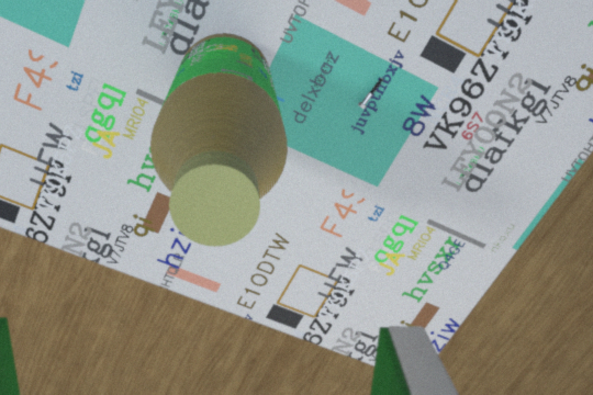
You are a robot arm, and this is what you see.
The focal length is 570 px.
Query: With respect to the gripper, is the bolt located on the left or on the right?
(A) left (B) right
Result: B
Query: Would the tool's pointing direction hit within 10 mm of the surface at (271, 56)?
(A) No (B) Yes
Result: A
Query: Please find the distance between the bottle and the gripper's fingertips.
(A) 224 mm (B) 112 mm (C) 56 mm (D) 28 mm
Result: B
Query: In a straight line, how far is the surface at (58, 71) from the fingertips?
(A) 547 mm (B) 146 mm (C) 282 mm (D) 1059 mm
Result: C
